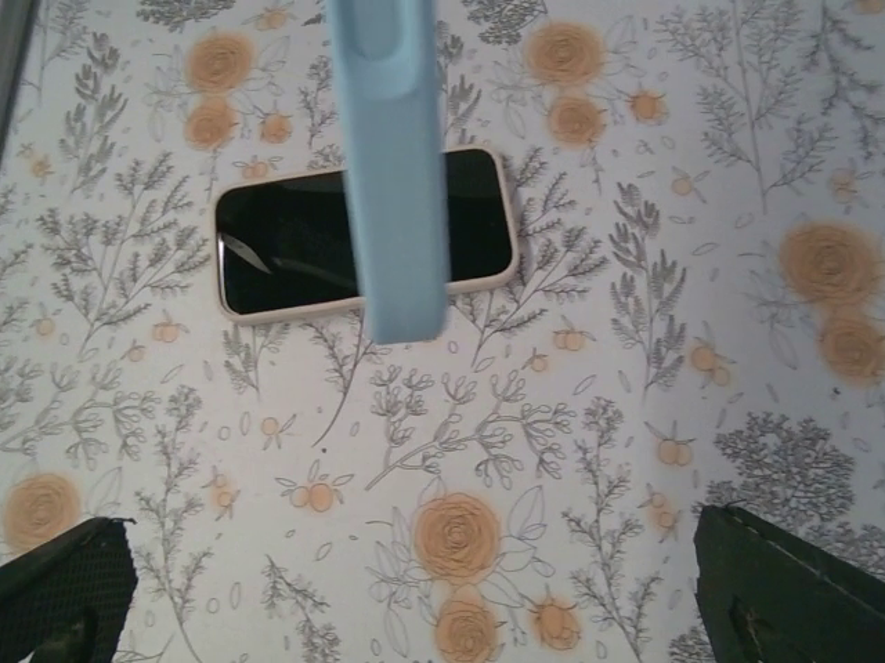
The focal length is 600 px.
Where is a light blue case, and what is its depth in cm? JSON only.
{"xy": [380, 28], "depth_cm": 6.3}
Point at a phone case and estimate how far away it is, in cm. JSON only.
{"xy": [479, 283], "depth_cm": 28.7}
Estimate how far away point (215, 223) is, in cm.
30.5
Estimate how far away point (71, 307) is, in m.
0.315
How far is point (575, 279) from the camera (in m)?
0.293
